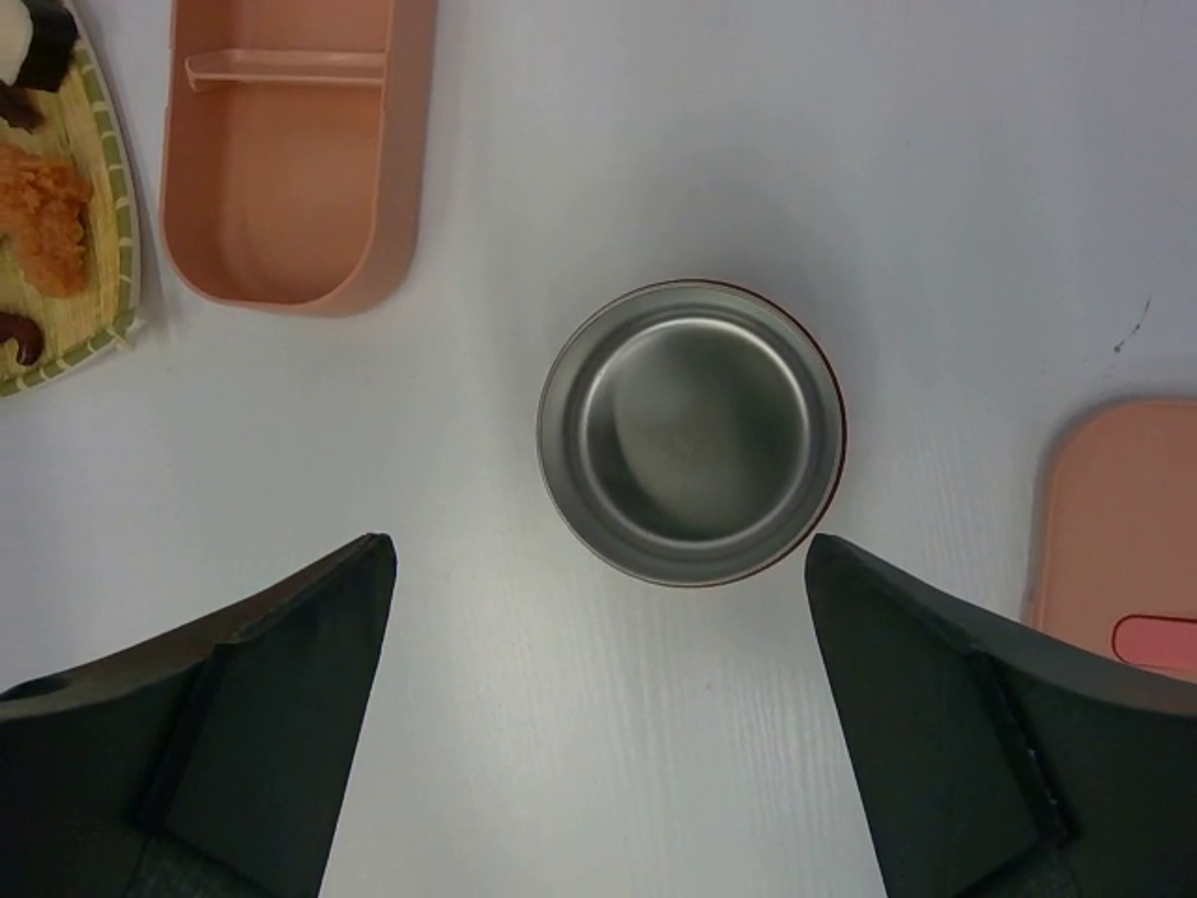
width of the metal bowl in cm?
11.1 centimetres wide.
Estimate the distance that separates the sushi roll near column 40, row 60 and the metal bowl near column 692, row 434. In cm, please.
My estimate is 34.9 centimetres.
